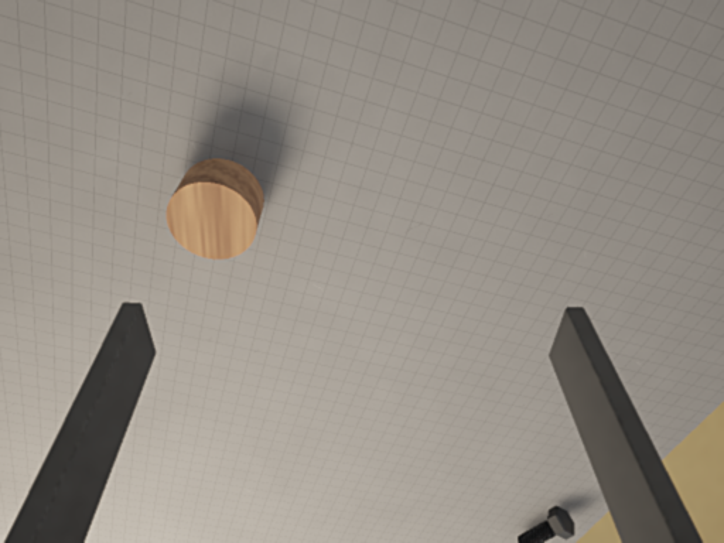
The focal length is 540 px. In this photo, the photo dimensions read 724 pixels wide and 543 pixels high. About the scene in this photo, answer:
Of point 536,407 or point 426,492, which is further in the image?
point 426,492

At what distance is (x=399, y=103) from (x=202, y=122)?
0.080m

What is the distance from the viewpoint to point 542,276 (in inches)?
10.45

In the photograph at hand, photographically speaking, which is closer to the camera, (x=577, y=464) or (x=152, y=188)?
(x=152, y=188)

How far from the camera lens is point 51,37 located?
199mm

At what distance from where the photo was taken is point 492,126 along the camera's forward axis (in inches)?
8.69

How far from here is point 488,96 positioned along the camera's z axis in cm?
21.3

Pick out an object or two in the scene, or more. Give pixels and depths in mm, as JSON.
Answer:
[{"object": "cylinder", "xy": [215, 209], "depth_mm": 217}, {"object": "bolt", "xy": [550, 528], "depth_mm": 380}]

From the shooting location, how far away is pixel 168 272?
0.262 m

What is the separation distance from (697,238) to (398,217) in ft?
0.466

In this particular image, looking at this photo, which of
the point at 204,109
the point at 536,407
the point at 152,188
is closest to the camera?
the point at 204,109

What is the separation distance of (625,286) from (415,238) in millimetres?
111

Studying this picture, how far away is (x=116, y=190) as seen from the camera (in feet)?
0.774

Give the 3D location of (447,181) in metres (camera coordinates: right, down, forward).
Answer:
(0.037, -0.039, 0.235)

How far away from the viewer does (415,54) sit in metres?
0.204

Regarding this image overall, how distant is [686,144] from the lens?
22.6cm

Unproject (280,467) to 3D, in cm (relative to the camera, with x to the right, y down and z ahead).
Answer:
(-5.4, 12.9, 35.5)
